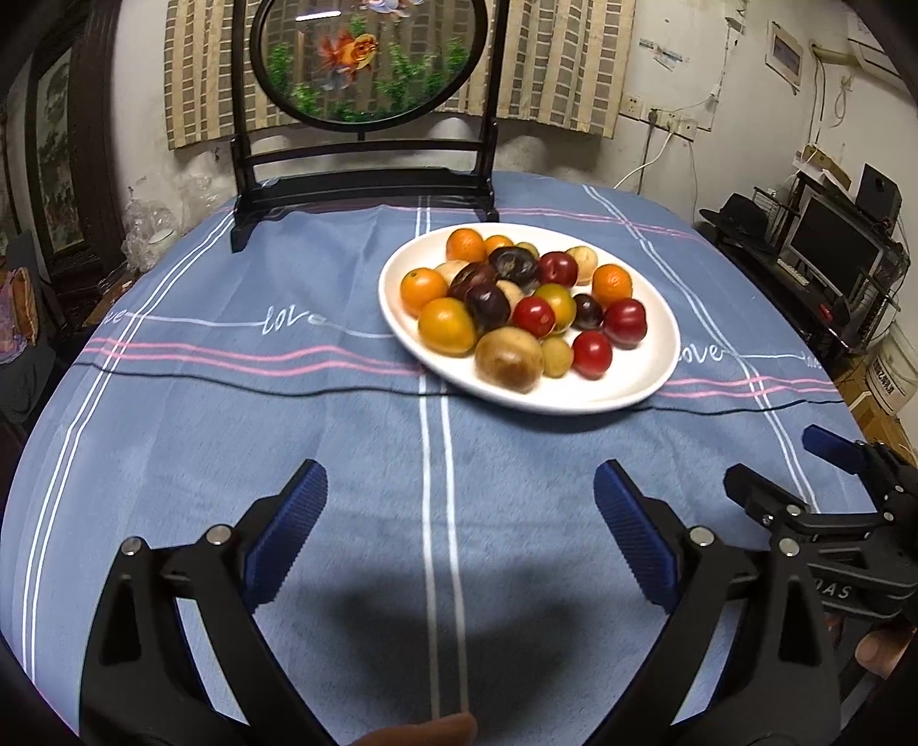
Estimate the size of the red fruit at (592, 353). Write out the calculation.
Actual size ~ 3.5 cm
Endpoints: (592, 330), (592, 379)
Size in pixels = 379 - 330 = 49 px
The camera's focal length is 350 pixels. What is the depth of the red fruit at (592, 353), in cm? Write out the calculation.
Distance = focal length * actual size / size in pixels = 350 * 3.5 / 49 = 25.0 cm
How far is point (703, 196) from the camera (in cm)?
102.7
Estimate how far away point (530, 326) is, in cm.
23.6
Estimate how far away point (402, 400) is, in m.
0.216
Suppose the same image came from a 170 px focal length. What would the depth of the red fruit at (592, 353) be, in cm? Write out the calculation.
Distance = focal length * actual size / size in pixels = 170 * 3.5 / 49 = 12.1 cm
